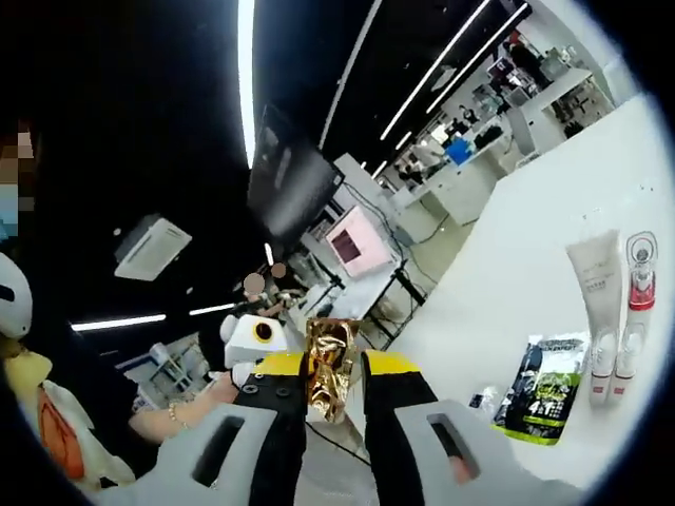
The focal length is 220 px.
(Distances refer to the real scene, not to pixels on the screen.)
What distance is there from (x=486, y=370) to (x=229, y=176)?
129.42 inches

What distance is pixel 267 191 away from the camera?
873mm

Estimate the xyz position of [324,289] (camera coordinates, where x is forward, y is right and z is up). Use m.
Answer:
(1.472, -0.059, -0.234)

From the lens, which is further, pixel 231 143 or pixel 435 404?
pixel 231 143

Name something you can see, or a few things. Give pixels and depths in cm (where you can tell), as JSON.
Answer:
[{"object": "gold foil sachet", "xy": [330, 369], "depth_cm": 12.4}, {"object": "white table", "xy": [548, 242]}, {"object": "green packet", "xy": [540, 388]}]

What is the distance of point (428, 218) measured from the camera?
11.975 feet

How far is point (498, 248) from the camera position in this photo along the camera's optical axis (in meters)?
0.511

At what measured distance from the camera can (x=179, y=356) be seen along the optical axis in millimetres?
4292

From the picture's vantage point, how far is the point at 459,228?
9.434 feet

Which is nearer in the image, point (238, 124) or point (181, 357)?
point (238, 124)

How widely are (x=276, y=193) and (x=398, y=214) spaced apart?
3.210m

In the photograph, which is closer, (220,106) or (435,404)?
(435,404)

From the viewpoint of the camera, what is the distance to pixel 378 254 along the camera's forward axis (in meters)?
0.755

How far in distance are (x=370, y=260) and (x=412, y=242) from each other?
342.2 centimetres

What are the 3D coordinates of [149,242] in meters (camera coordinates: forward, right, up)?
(1.950, -2.141, 0.131)

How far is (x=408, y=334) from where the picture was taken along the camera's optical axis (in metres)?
0.574

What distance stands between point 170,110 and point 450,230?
12.673 ft

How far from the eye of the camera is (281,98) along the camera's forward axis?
221.8 cm
